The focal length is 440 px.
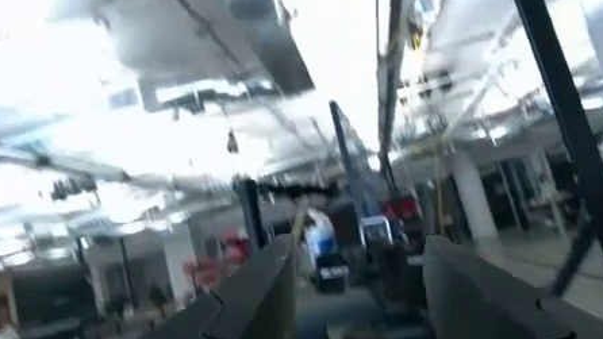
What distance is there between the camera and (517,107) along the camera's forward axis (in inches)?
162.73

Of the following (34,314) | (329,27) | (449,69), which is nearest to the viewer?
(329,27)

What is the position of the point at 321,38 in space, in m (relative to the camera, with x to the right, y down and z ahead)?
(0.122, -0.793, 2.663)

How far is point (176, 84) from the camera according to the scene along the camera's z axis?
135.10 inches

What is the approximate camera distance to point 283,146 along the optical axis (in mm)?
4433

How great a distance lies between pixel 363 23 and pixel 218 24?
976 mm

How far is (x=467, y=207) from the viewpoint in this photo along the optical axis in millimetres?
4034

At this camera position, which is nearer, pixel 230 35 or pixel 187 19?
pixel 187 19

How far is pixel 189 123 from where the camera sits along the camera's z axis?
3.888m

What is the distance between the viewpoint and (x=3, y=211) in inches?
155.40

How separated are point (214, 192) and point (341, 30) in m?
2.160

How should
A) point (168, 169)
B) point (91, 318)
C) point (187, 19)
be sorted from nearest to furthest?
point (187, 19) < point (91, 318) < point (168, 169)

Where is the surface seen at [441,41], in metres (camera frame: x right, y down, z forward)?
(1.173, -1.074, 3.623)

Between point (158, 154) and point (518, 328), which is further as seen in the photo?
point (158, 154)

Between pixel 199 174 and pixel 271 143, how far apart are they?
2.524ft

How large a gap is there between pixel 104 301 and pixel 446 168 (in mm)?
3283

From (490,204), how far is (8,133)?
162.40 inches

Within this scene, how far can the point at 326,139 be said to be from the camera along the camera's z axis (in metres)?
4.501

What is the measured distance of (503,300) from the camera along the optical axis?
0.069m

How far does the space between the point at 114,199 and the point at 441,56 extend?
3.244 m

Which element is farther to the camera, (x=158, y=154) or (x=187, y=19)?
(x=158, y=154)

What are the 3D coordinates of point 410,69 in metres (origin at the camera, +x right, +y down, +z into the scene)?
(0.976, -0.893, 3.886)

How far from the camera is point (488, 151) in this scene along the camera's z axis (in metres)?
4.099
